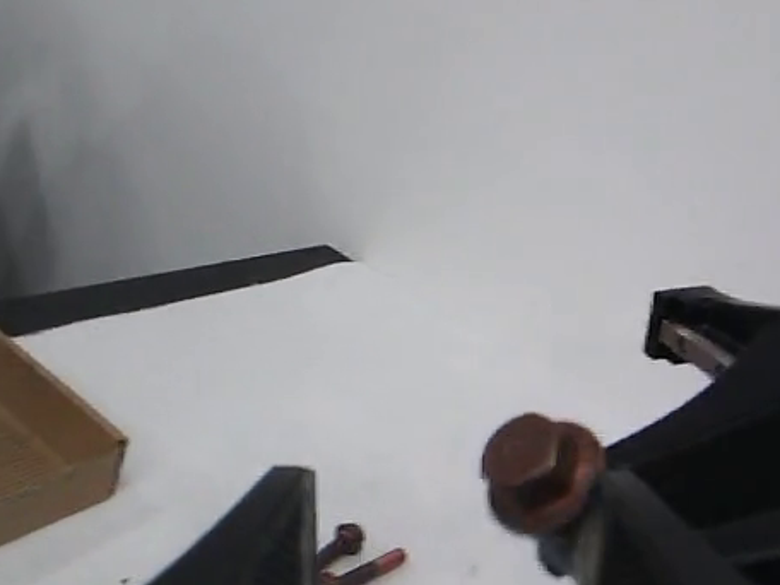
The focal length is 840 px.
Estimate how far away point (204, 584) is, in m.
0.084
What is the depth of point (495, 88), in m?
0.780
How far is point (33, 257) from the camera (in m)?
1.287
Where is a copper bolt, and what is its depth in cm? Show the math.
Position in the image: (541, 462)
Edges: (508, 525), (564, 421)
Size in the image = √((564 − 508)² + (525 − 421)²) = 118 px
True size ≈ 1.9 cm
Distance = focal length × true size / size in the image = 840 × 1.9 / 118 = 13.5 cm
